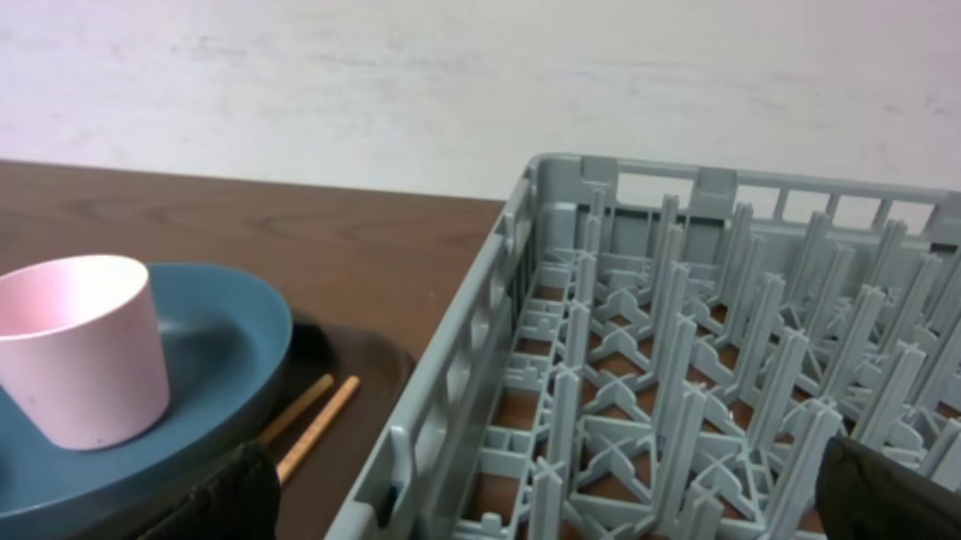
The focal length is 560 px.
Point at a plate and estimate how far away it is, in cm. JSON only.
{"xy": [43, 474], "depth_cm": 28.2}
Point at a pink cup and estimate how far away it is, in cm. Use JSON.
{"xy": [78, 348], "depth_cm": 25.5}
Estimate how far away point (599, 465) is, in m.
0.29
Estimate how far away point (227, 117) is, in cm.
60.3
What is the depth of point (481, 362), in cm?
29.7
